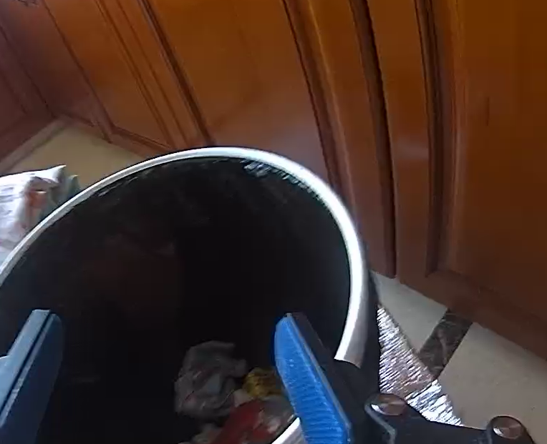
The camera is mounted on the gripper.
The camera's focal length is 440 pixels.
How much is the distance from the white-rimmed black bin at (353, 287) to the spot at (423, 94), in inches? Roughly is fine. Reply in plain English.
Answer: About 12 inches apart.
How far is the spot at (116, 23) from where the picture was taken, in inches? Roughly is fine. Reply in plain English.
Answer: About 28 inches.
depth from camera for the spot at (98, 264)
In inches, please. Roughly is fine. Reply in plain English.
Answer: Estimated at 10 inches.
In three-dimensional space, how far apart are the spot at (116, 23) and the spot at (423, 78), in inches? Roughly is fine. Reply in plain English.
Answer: It's about 22 inches.
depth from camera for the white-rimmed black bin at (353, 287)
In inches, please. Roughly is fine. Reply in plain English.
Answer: Close to 6 inches.
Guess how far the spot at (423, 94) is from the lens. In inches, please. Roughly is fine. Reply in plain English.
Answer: Depth: 16 inches.
